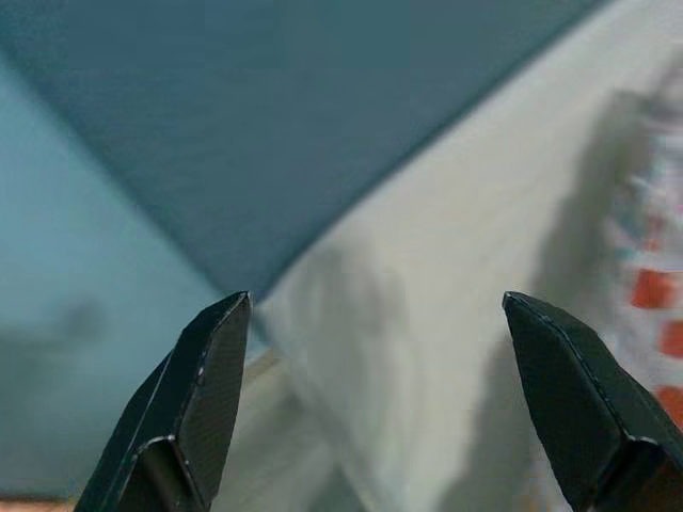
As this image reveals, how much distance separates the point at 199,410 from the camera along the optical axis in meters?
0.07

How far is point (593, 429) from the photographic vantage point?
0.07m

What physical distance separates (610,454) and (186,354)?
7.4 centimetres

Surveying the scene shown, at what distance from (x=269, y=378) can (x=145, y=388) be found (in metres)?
0.84

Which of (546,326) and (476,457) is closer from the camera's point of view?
(546,326)

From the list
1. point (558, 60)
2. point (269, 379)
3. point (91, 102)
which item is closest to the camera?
point (91, 102)

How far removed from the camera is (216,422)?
8.2 cm

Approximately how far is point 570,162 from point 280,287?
0.34m

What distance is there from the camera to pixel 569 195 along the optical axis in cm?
43.2

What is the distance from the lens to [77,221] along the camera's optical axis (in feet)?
1.34

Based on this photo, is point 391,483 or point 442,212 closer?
point 391,483

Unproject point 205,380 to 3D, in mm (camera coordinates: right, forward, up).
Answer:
(-25, 79, -24)

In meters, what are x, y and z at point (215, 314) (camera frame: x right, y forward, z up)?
(-0.028, 0.094, -0.014)

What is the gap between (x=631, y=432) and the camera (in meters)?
0.07

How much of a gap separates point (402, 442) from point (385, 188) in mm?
277

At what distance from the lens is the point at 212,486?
0.08 meters

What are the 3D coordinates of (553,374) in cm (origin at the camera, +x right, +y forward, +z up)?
(4.2, 8.6, -2.5)

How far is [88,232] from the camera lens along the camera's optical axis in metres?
0.42

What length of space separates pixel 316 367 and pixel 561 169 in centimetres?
32.7

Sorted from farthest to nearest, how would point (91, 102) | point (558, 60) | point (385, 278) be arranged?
point (558, 60) → point (385, 278) → point (91, 102)

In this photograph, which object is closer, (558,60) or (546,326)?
(546,326)

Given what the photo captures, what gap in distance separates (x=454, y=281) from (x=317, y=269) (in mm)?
139

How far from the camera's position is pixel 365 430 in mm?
349
